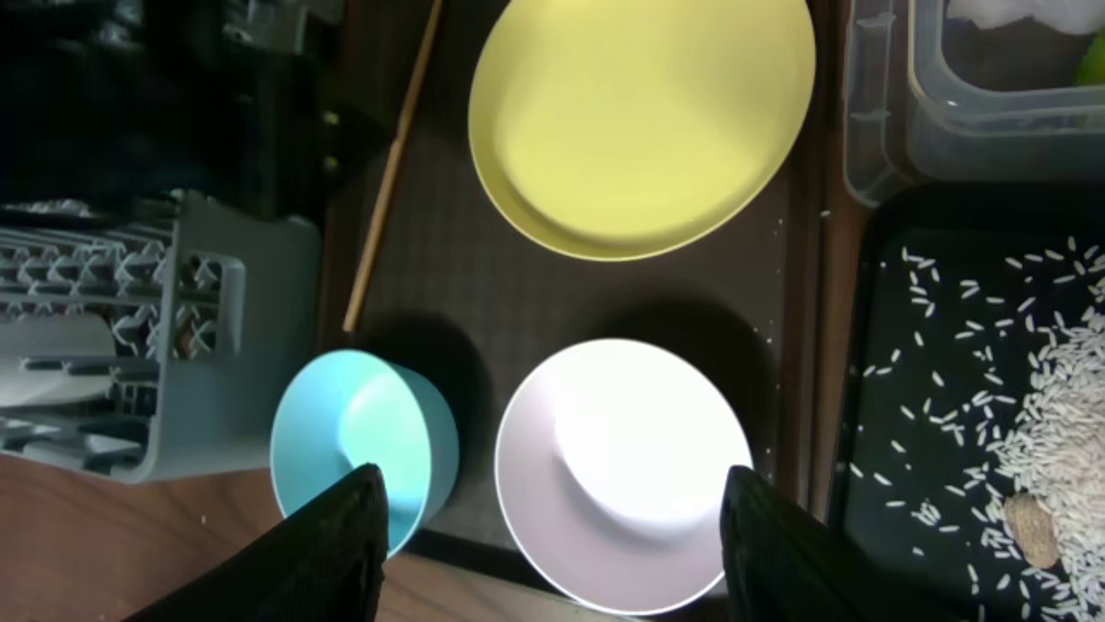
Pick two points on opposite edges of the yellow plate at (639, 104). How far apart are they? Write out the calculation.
True size ≈ 17.9 cm
Opposite edges: (470, 130), (798, 130)
Size in pixels = 798 − 470 = 328 px
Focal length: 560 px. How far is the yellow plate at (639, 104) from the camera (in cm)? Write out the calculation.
Depth = focal length × true size ÷ size in pixels = 560 × 17.9 ÷ 328 = 30.6 cm
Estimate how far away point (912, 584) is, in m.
0.237
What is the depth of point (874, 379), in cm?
25.0
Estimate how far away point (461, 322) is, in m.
0.343
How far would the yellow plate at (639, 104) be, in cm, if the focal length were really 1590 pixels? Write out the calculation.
Depth = focal length × true size ÷ size in pixels = 1590 × 17.9 ÷ 328 = 86.8 cm
